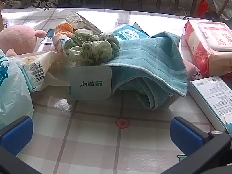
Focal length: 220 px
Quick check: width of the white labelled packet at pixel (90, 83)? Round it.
0.06 m.
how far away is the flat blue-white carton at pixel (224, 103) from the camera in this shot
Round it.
0.32 m.
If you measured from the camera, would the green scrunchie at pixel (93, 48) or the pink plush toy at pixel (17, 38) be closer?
The green scrunchie.
